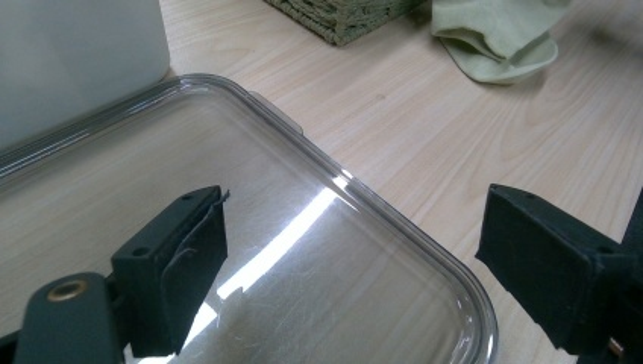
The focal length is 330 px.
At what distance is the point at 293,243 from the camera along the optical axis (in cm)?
14.5

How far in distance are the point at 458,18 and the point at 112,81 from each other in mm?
226

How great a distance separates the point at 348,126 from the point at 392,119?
29mm

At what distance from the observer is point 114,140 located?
6.39 inches

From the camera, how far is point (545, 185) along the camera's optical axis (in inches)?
7.27

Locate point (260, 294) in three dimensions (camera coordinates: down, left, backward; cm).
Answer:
(4.5, 2.4, -13.1)

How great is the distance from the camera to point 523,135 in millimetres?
206

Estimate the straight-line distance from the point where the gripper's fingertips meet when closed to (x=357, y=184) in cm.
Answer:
5.5

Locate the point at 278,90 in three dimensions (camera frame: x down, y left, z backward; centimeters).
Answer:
(-5.5, 2.6, -20.0)

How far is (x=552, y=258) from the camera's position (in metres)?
0.064

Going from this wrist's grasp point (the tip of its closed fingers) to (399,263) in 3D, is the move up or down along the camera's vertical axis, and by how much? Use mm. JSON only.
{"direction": "down", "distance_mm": 30}

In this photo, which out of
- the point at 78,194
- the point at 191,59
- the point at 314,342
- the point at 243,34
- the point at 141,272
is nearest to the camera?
the point at 141,272

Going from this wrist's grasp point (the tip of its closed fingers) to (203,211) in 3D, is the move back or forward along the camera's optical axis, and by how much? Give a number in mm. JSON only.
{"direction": "back", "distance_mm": 28}

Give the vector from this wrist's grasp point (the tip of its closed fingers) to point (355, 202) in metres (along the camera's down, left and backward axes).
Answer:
(0.004, -0.006, -0.049)

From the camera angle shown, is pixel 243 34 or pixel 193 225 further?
pixel 243 34

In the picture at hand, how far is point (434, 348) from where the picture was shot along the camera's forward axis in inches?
5.00

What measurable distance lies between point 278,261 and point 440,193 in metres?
0.091

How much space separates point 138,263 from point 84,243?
0.095 metres

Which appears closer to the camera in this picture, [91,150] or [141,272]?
[141,272]

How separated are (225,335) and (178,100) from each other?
12.7 centimetres

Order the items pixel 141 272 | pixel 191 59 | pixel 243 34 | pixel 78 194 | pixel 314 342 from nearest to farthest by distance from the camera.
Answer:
pixel 141 272
pixel 314 342
pixel 78 194
pixel 191 59
pixel 243 34

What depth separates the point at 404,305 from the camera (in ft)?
0.445

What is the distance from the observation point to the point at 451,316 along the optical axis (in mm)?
135

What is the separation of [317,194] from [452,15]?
0.177 m

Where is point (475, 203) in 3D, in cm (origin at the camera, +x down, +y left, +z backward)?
(1.2, -8.1, -17.1)

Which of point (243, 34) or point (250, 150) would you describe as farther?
point (243, 34)

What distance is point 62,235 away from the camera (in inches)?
5.23
